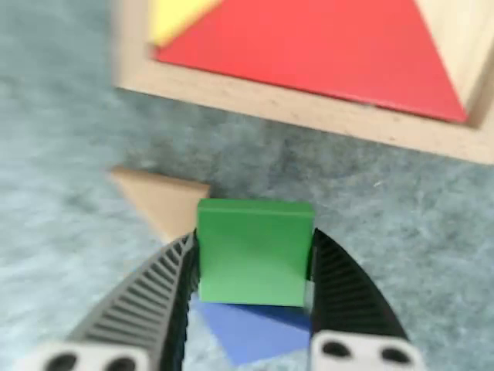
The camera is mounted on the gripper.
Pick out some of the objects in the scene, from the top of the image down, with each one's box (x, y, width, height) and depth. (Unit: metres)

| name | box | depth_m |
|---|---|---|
| red triangle block | [155, 0, 311, 121] | 0.099 |
| yellow puzzle block | [149, 0, 72, 46] | 0.097 |
| wooden puzzle tray | [113, 0, 381, 164] | 0.103 |
| tan wooden triangle block | [111, 166, 99, 77] | 0.123 |
| blue triangle block | [195, 300, 115, 66] | 0.146 |

